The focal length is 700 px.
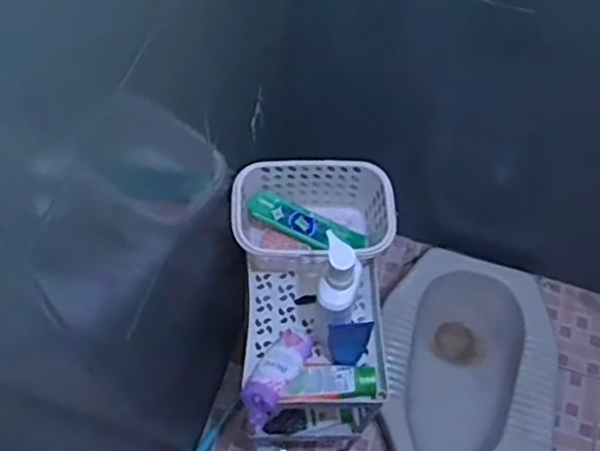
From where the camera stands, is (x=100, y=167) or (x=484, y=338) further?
(x=484, y=338)

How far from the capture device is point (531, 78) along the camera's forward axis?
1.61m

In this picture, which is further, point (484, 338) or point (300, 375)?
point (484, 338)

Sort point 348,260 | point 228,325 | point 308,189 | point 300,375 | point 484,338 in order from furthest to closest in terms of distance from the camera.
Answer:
point 484,338 > point 228,325 > point 308,189 > point 300,375 > point 348,260

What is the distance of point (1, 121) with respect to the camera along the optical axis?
102.5 cm

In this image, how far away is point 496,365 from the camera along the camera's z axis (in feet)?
5.46

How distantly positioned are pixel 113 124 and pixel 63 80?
10.4cm

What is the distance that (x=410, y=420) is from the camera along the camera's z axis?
1.47 metres

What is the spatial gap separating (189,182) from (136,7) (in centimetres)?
30.2

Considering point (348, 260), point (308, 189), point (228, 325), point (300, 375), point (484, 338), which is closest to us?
point (348, 260)

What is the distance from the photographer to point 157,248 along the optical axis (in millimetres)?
1140

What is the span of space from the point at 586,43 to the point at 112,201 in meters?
1.03

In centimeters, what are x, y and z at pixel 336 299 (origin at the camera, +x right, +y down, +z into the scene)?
(4.6, 9.3, 88.5)

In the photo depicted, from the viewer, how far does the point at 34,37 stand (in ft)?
3.35

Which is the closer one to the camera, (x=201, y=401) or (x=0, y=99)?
(x=0, y=99)

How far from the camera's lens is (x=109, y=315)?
116.1 cm

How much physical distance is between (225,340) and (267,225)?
0.41 metres

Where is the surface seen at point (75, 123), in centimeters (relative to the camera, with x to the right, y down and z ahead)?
(-35.6, -16.1, 109.1)

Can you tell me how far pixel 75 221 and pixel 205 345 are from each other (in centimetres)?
44.5

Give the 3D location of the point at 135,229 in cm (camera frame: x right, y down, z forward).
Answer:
(-25.8, 0.7, 109.0)

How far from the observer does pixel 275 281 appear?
109.5 cm

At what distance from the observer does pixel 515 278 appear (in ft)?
5.23

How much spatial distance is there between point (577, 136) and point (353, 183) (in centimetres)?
81.6
